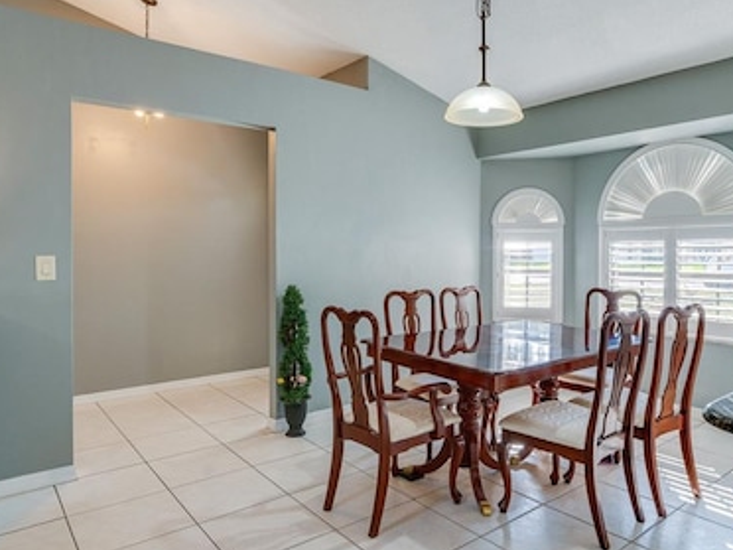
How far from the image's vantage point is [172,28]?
177 inches

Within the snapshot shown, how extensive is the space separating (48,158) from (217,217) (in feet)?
7.11

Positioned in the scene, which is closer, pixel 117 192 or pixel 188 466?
pixel 188 466

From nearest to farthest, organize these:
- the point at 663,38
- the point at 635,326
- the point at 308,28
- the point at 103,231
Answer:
1. the point at 635,326
2. the point at 663,38
3. the point at 308,28
4. the point at 103,231

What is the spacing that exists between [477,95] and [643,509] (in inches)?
88.7

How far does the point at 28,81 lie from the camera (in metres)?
3.21

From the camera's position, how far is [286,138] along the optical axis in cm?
408

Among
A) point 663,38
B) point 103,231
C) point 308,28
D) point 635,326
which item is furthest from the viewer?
point 103,231

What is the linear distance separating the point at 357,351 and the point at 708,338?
3262 mm

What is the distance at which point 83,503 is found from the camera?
9.97 feet

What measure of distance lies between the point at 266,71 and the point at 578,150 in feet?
9.22

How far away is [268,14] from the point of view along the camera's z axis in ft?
12.9

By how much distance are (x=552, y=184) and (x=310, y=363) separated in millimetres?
2934

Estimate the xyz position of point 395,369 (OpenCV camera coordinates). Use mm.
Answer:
(196, 586, 3362)

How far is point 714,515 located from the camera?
2573 mm

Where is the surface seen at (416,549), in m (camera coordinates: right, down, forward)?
(0.24, 1.22, 2.42)

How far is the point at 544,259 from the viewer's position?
5.20 meters

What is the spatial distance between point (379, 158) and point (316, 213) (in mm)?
791

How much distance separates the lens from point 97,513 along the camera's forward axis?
9.58 ft

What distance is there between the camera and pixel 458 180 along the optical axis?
5168 millimetres

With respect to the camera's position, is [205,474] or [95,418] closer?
[205,474]

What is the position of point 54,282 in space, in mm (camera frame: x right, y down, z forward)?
(-1802, 40, 3331)

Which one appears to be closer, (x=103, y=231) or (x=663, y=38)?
(x=663, y=38)
